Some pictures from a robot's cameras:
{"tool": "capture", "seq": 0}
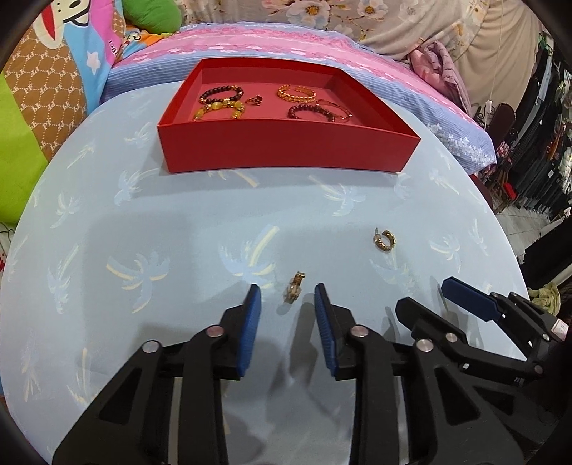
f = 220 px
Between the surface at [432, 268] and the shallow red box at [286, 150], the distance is 0.160 m.
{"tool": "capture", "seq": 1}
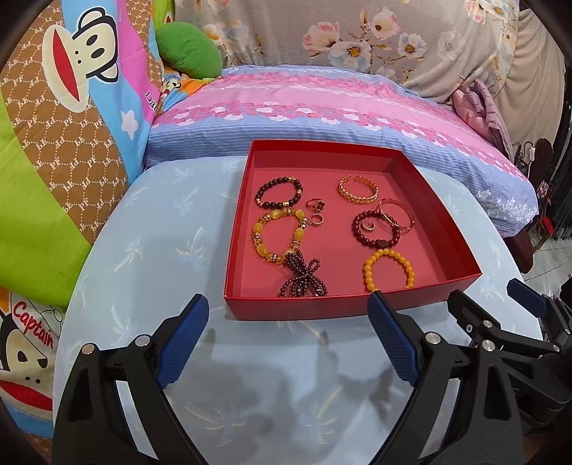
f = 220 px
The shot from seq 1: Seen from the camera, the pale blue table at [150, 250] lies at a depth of 0.222 m.
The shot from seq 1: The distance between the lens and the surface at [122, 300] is 0.176 m.
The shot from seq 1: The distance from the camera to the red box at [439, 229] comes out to 0.224 m.
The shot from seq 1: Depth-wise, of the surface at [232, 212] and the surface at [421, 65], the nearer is the surface at [232, 212].
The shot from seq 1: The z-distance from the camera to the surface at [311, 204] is 0.279 m.
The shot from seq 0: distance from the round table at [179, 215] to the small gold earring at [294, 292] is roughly 0.099 m
